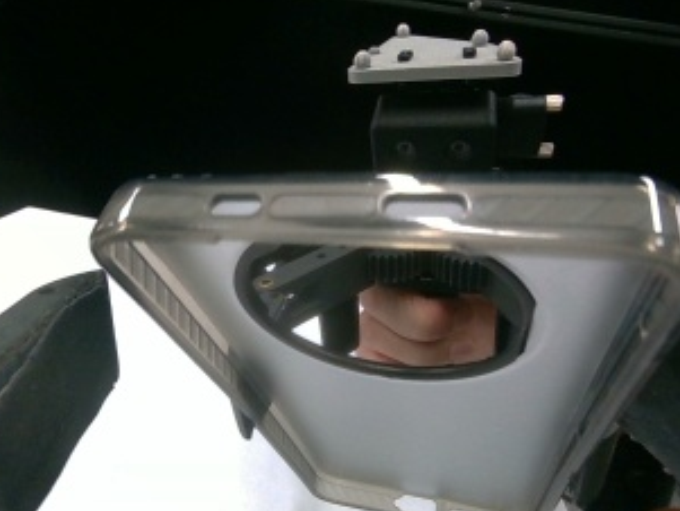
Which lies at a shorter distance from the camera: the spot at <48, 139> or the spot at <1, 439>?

The spot at <1, 439>

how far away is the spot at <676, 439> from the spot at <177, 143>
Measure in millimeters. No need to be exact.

1252 mm

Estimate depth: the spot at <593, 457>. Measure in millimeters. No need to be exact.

113 mm

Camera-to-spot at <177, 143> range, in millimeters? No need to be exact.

1198 mm

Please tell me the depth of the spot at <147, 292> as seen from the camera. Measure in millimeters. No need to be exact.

86 mm

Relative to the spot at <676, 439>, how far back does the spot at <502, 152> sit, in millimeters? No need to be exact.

109 mm

